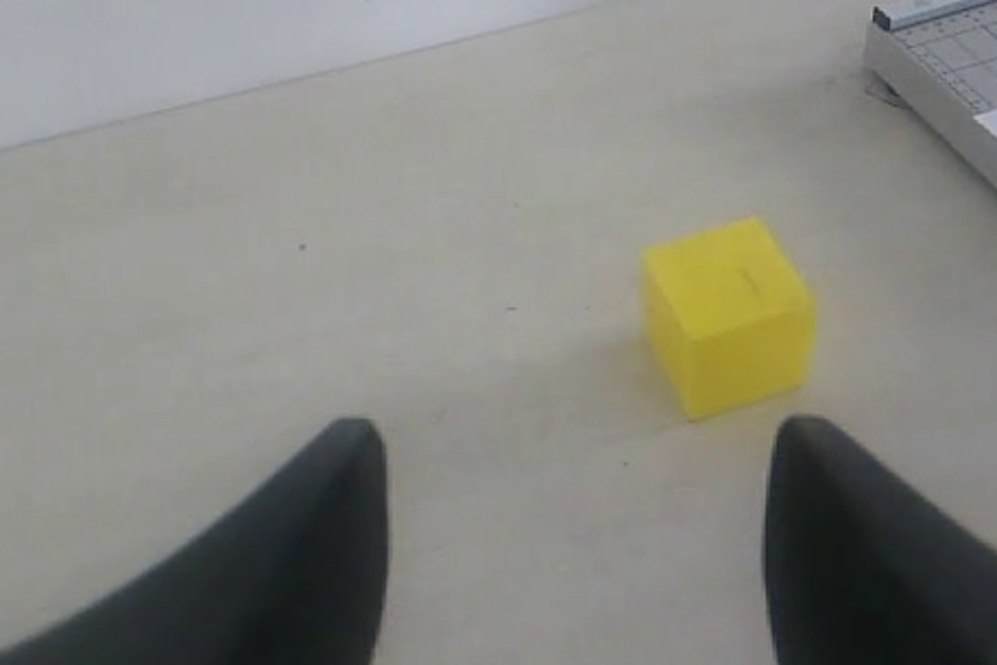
Query: Which side edge, left or right, could the yellow cube near (731, 310) reach with the shorter sideways trip? Format: JSON
Result: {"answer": "right"}
Query: If the yellow cube near (731, 310) swapped spots with whatever lies at the centre of the frame, would the yellow cube near (731, 310) head left or right? Format: JSON
Result: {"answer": "left"}
